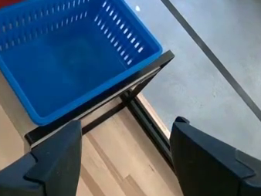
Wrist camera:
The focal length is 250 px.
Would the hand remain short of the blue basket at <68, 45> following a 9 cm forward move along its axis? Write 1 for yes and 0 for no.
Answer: 1
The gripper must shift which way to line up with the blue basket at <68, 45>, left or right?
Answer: Left
